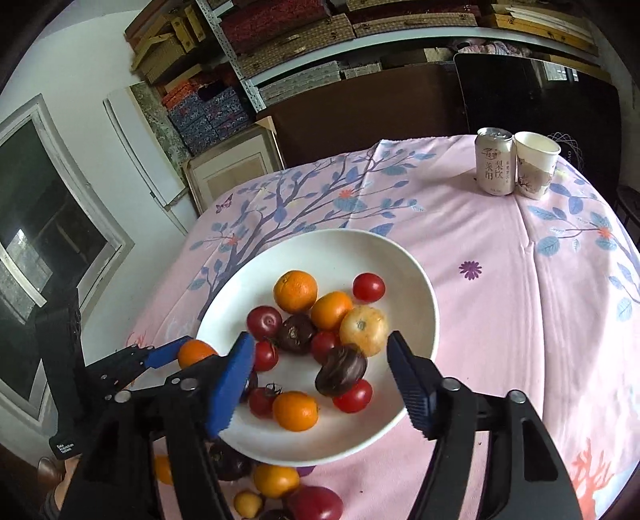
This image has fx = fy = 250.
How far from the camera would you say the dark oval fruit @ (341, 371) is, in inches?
6

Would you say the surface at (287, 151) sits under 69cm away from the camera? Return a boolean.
False

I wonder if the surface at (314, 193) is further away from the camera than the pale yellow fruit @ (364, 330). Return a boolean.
True

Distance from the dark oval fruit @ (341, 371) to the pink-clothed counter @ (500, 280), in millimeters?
185

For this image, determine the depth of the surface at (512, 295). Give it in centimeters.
19

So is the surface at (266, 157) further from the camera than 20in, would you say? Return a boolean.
True

